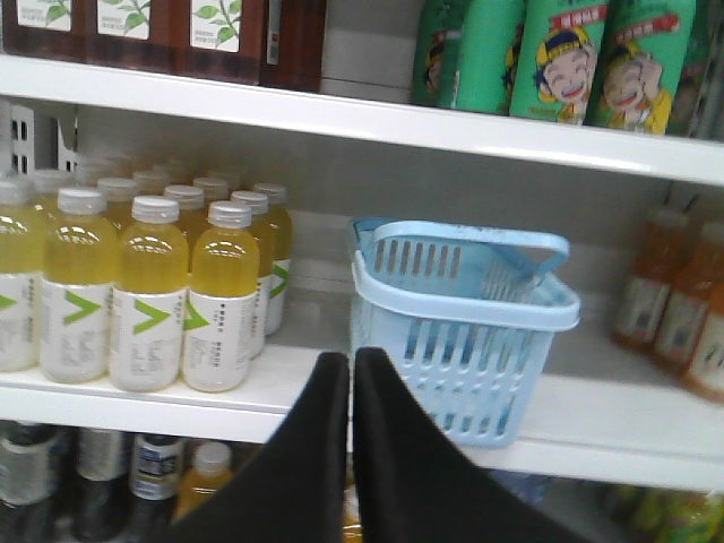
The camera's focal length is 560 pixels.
TCP approach distance the light blue basket at [464, 310] - 0.303 m
left/right shift for the light blue basket at [464, 310] - right: 0.099 m
